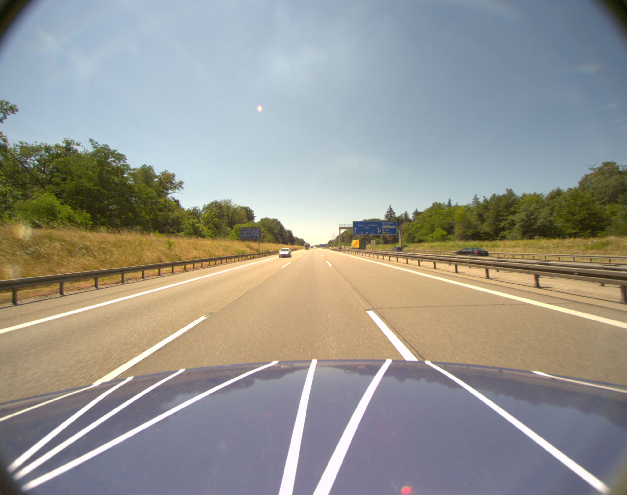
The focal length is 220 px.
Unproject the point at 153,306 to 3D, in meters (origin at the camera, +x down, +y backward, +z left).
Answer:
(1.72, -6.73, 4.92)

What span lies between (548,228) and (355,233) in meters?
43.8

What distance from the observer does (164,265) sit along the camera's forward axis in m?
14.2

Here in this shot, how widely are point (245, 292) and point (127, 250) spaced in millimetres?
12748

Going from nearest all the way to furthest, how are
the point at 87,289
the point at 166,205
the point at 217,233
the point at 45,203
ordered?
the point at 87,289 < the point at 45,203 < the point at 166,205 < the point at 217,233

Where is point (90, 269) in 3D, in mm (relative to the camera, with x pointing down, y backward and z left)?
(1030, -11572, 11797)

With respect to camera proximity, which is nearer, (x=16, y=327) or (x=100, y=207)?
(x=16, y=327)

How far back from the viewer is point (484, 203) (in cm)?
5649

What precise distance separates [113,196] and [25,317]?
32605 mm

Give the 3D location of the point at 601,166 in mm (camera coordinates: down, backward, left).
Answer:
(-26070, -68472, -89352)

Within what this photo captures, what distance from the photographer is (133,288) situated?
10342mm

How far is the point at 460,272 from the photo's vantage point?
1165cm

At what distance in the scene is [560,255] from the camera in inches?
87.7

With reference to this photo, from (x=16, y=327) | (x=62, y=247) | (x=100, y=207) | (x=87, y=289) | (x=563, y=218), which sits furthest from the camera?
(x=563, y=218)

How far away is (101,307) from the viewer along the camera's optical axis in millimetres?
6855

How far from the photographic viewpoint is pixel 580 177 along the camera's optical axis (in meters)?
42.5

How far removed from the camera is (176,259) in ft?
59.7

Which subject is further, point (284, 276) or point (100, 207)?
point (100, 207)

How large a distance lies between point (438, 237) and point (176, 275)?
6461 centimetres

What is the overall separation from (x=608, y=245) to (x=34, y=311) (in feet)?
39.8

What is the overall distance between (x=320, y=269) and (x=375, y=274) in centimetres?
452

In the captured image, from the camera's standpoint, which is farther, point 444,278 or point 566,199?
point 566,199

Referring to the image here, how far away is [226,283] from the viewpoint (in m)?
10.7
